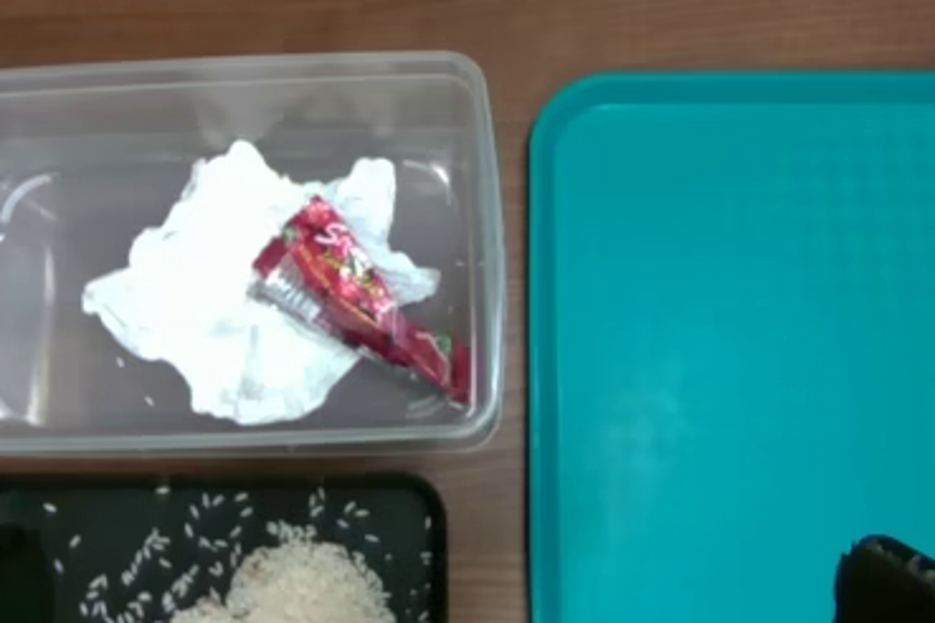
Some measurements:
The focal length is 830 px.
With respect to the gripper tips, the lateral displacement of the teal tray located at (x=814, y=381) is 20.4 centimetres to the right.
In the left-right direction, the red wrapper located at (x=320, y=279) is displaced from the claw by 6.7 centimetres to the left.
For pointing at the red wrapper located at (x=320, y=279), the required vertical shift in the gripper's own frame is down.
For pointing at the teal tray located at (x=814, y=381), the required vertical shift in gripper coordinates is down.
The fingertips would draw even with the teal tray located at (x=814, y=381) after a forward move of 31.6 centimetres.
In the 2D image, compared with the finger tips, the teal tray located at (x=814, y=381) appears higher.
